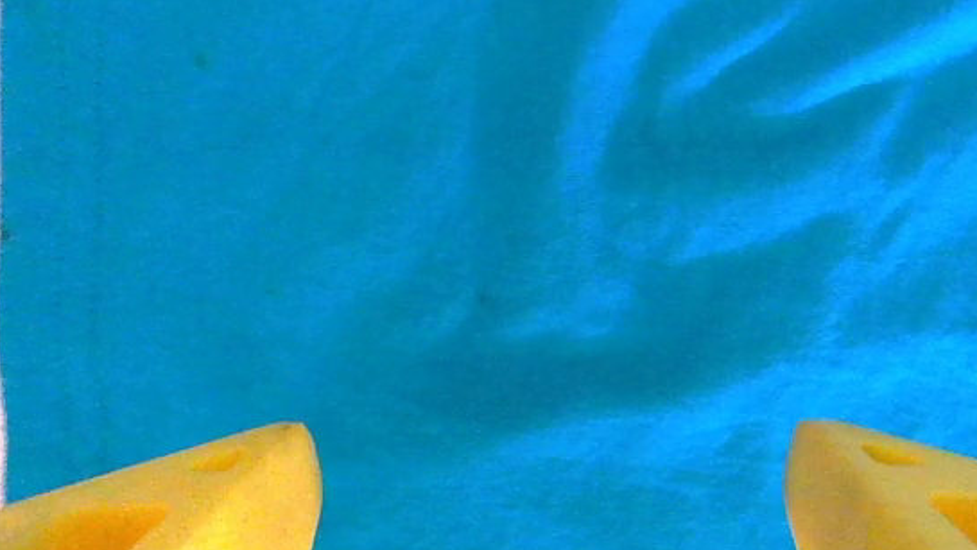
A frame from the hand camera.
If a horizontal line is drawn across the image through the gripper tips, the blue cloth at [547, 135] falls above it.
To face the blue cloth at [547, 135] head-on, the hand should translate 0 mm to the left and 23 mm up.
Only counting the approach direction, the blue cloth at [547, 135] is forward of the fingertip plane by 60 mm.
